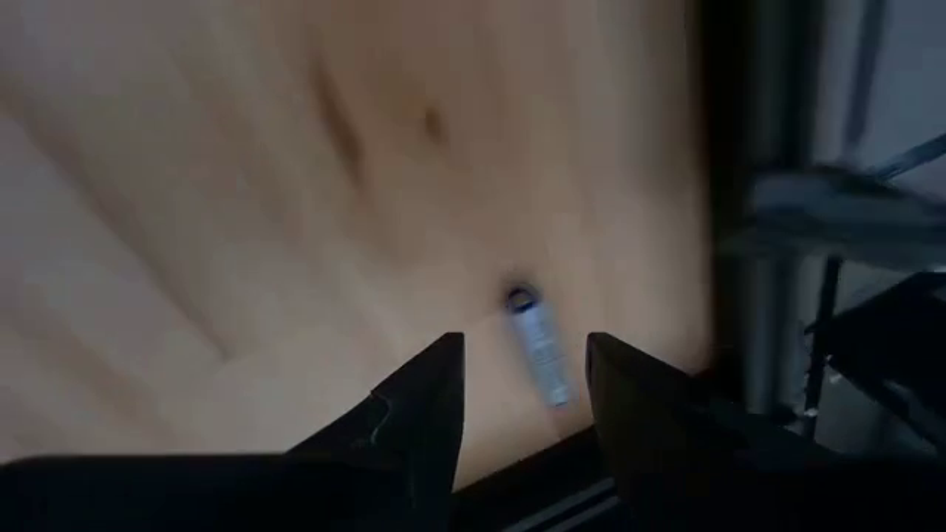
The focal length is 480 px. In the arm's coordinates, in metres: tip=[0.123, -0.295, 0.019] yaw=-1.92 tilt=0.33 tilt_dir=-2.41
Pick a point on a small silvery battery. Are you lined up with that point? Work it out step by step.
Small silvery battery: at (540, 345)
Spot straight below the gripper: (486, 289)
Offset right in the picture ≈ 0.018 m
Offset up in the picture ≈ -0.022 m
Picture right, in the arm's axes = (cos(yaw), sin(yaw)) = (cos(-1.92), sin(-1.92)) = (-0.342, -0.940)
Picture up, in the arm's axes = (-sin(yaw), cos(yaw)) = (0.940, -0.342)
Move = offset right × picture right + offset up × picture up = 0.018 × (-0.342, -0.940) + (-0.022) × (0.940, -0.342) = (-0.027, -0.009) m
New position = tip + move = (0.123, -0.295) + (-0.027, -0.009) = (0.096, -0.304) m
Distance to move = √((-0.027)² + (-0.009)²) = 0.028 m
Lined up (within 0.02 m)? 0.028 ≥ 0.02, so no
